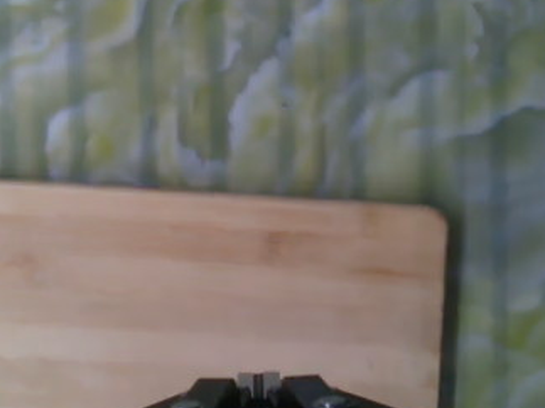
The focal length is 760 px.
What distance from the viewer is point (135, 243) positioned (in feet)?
1.382

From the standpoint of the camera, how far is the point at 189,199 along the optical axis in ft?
1.379

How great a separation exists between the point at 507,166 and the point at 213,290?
7.10 inches

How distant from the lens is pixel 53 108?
43.2cm

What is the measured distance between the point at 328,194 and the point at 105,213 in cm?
12.5

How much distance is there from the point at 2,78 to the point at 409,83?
0.230 meters

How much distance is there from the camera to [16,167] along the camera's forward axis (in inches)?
17.12

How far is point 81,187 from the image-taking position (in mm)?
421

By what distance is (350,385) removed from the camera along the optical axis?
1.403 feet

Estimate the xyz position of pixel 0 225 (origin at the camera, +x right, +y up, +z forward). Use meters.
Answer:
(-0.149, -0.011, 0.421)

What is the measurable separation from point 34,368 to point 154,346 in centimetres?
6.7

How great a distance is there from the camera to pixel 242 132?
17.04 inches

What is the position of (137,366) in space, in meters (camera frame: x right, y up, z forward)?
(-0.075, -0.090, 0.427)

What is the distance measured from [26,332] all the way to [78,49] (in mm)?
161

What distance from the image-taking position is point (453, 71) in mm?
429

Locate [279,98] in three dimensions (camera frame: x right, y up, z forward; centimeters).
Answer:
(0.4, 6.0, 43.1)

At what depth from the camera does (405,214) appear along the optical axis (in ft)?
1.377

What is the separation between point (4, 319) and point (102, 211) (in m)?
0.081
